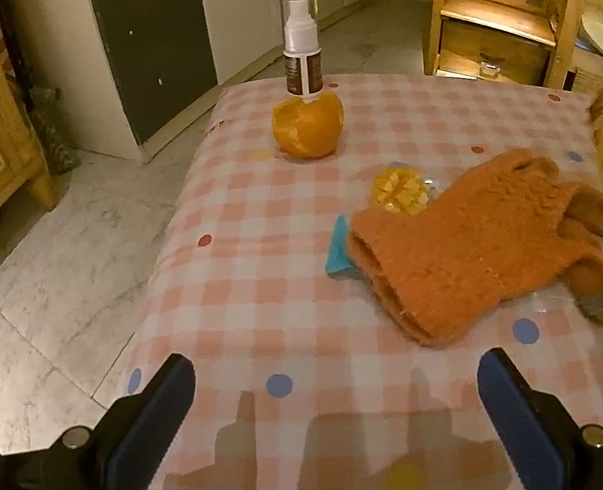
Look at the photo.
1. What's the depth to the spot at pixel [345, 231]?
20 centimetres
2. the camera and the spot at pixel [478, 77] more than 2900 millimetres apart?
No
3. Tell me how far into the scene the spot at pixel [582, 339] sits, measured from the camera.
15 centimetres
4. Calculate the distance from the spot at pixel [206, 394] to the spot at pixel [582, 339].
19 centimetres
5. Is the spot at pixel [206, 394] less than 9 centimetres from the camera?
No
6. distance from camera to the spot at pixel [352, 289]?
19 centimetres
